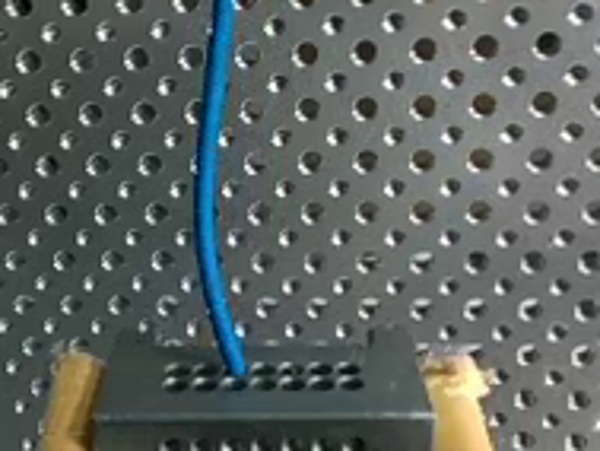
depth from camera for the point at column 550, row 131 -> Close to 13.0 inches.
the depth at the point at column 17, row 360? -> Around 15.3 inches.
Estimate how far from the lens the point at column 496, row 61 is. -> The depth is 12.6 inches.
